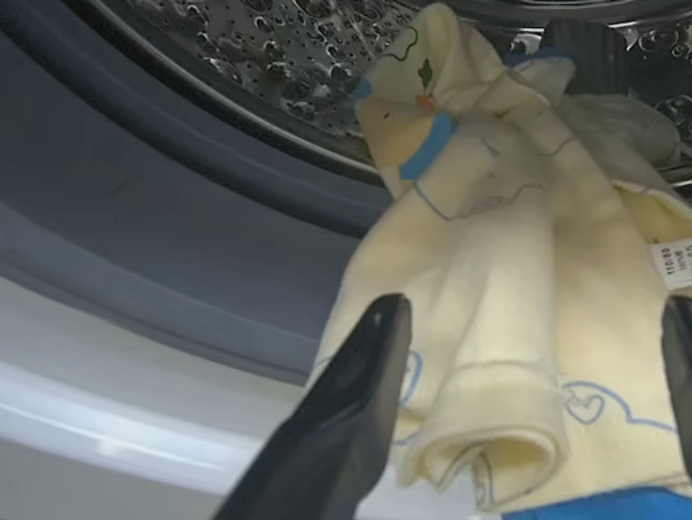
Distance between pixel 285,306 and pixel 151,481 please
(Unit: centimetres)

About 10.7 cm.

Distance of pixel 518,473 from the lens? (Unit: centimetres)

About 12.6 cm.

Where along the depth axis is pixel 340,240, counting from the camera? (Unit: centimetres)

About 25.3 cm.

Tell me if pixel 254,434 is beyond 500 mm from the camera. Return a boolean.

False

